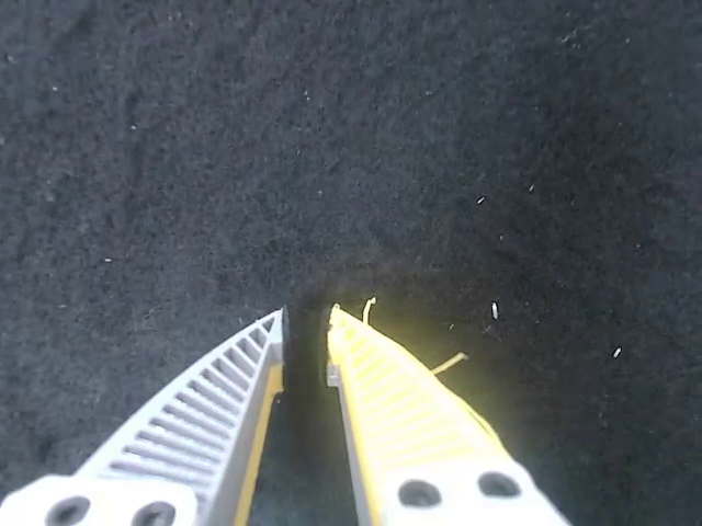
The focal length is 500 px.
the spot at pixel (646, 347) depth - 0.140 m
depth of the spot at pixel (269, 484) - 0.131 m
estimated depth of the spot at pixel (674, 279) - 0.143 m
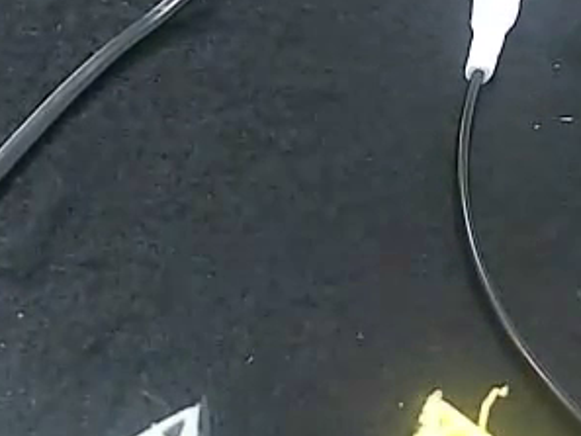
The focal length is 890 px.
the spot at pixel (290, 51) depth - 0.256 m
depth of the spot at pixel (255, 49) - 0.250 m
estimated depth of the spot at pixel (503, 174) - 0.251 m
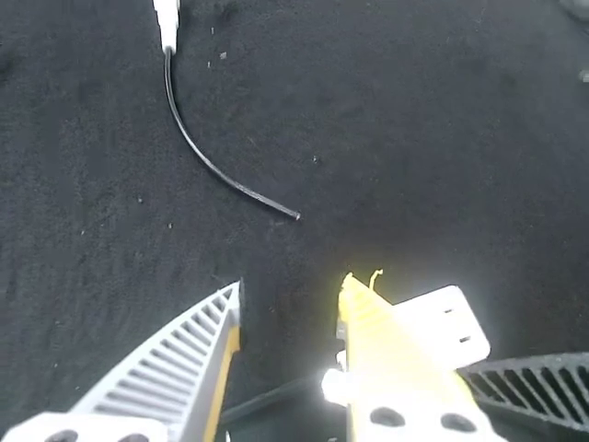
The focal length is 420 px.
the spot at pixel (268, 402) depth - 0.153 m
depth of the spot at pixel (524, 377) - 0.110 m
estimated depth of the spot at pixel (375, 167) - 0.219 m
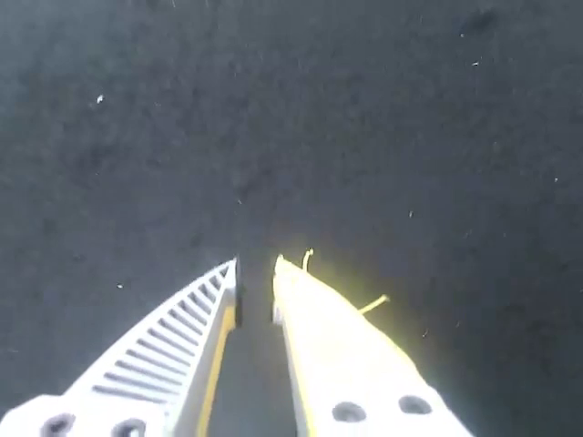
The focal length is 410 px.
the spot at pixel (327, 400) depth - 0.075 m
depth of the spot at pixel (178, 208) - 0.205 m
estimated depth of the spot at pixel (86, 307) - 0.186 m
